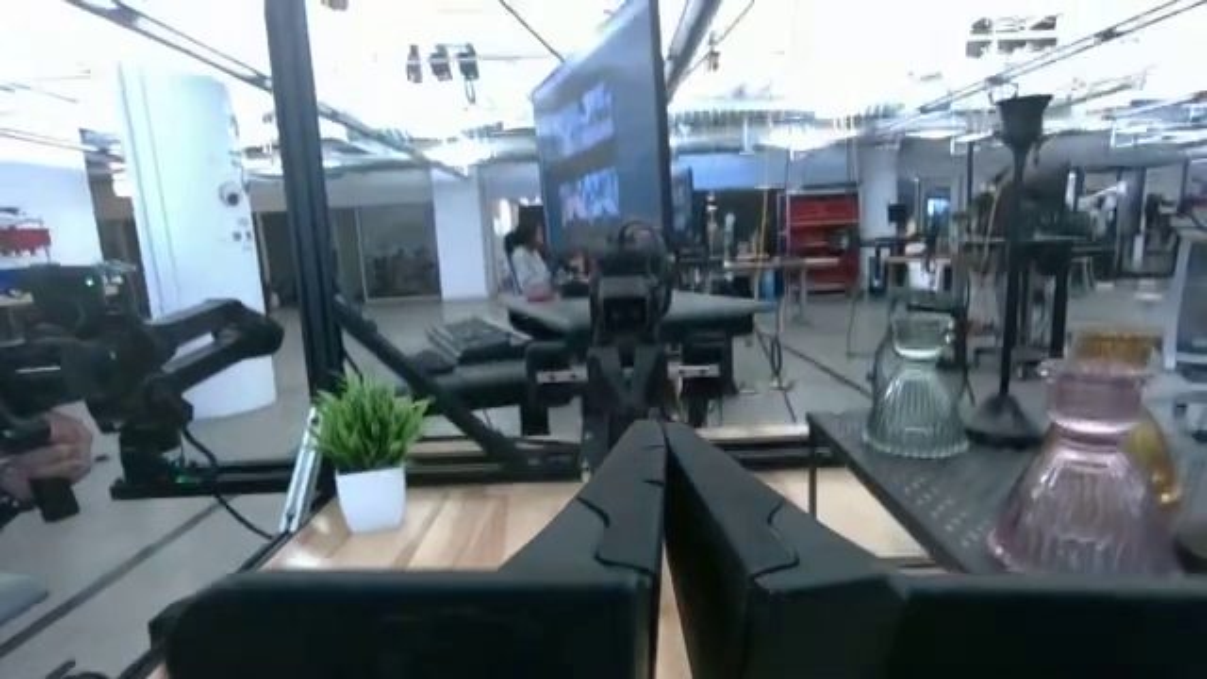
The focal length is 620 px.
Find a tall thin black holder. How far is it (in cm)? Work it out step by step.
Pixel: (1004, 427)
Edges: (1002, 445), (1014, 98)
Apparent span = sqrt((1014 - 1002)^2 + (445 - 98)^2) = 347 px
True span: about 23.6 cm
Distance from the camera = focal length * true span / apparent span = 620 * 23.6 / 347 = 42.2 cm
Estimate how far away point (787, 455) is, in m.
0.75
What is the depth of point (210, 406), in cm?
348.6
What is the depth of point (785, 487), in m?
0.69
